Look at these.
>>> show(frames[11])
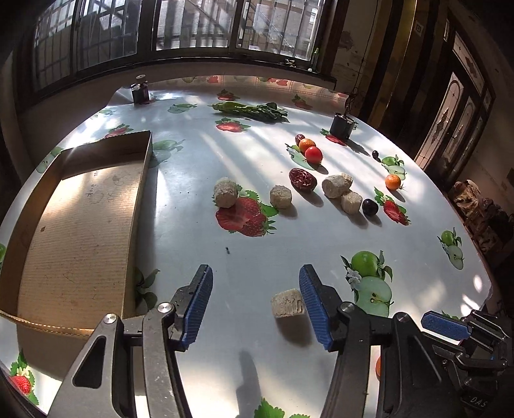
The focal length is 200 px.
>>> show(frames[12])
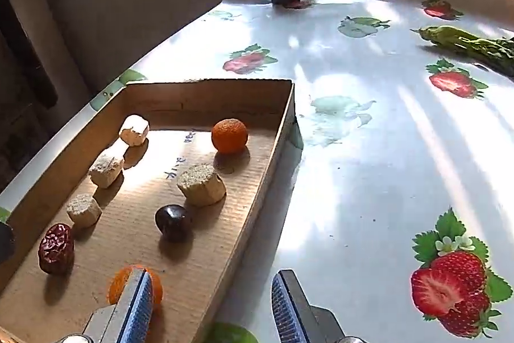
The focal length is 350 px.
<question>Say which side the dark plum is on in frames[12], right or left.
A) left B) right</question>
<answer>A)</answer>
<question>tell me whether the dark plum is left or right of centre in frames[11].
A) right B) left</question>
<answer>A)</answer>
